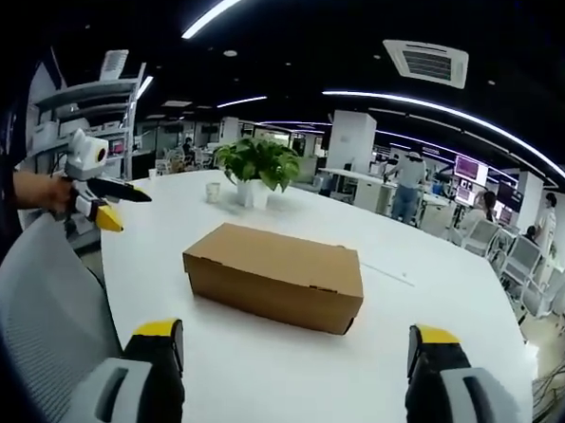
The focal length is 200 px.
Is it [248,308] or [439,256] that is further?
[439,256]

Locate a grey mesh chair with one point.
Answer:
[40,318]

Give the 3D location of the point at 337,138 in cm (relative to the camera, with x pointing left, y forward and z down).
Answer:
(-155.4, 538.2, -213.4)

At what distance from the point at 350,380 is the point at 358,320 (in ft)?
0.43

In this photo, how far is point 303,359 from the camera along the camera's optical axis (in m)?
0.23

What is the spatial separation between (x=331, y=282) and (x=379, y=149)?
6.74 m

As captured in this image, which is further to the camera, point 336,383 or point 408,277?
point 408,277

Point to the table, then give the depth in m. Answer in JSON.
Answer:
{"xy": [268, 384], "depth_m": 0.183}

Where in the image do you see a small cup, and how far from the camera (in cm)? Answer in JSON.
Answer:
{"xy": [213, 190], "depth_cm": 88.3}

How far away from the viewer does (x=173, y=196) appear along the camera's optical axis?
92.9 centimetres

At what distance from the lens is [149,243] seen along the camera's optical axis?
478 mm

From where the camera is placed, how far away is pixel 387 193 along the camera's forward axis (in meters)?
3.26

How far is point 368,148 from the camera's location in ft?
17.19

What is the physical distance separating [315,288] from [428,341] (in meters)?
0.20

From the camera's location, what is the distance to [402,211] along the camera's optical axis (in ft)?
8.17

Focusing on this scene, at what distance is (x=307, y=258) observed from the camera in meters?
0.33

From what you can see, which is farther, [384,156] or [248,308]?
[384,156]

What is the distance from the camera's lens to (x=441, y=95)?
2.33 m

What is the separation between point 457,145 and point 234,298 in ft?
23.23

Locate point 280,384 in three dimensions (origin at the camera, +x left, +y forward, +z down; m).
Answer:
(0.007, 0.184, 0.219)
